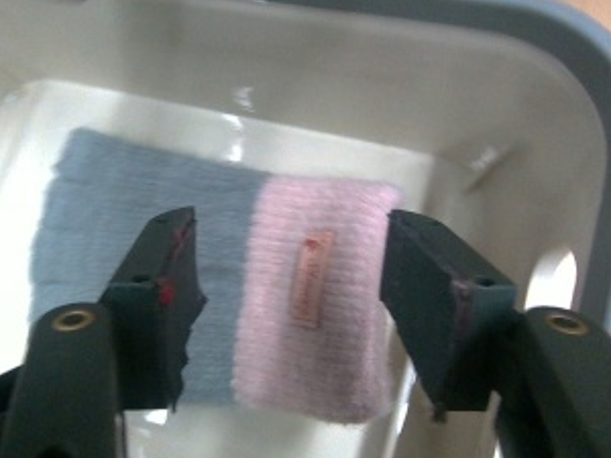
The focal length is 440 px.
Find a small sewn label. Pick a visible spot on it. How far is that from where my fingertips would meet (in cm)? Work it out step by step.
Where the fingertips would meet: pixel (288, 259), depth ≈ 11.4 cm
Small sewn label: pixel (312, 267), depth ≈ 14.8 cm
Ahead = object depth − fingertip depth = 14.8 − 11.4 = 3.4 cm
Right of the fingertips ≈ 1.1 cm
Down from the fingertips ≈ 0.5 cm
Total distance = √(ahead² + right² + down²) = √(3.4² + 1.1² + 0.5²) = 3.6 cm
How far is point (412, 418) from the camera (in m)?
0.164
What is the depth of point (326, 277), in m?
0.146
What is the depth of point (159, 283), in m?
0.074
